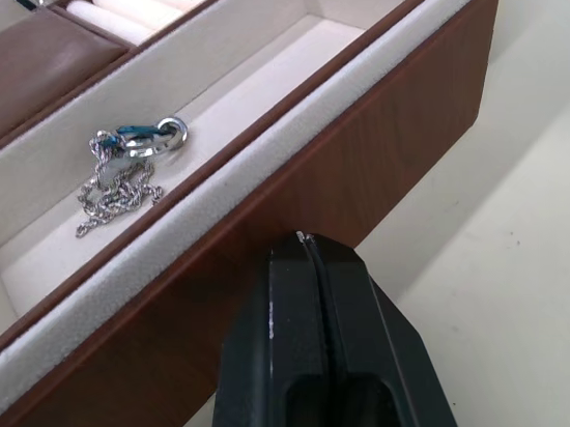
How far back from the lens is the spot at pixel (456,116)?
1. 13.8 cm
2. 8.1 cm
1
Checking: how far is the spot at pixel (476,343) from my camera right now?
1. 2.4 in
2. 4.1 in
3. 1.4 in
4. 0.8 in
2
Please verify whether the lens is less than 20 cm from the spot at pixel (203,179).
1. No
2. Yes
2
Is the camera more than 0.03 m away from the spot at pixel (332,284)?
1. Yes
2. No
1
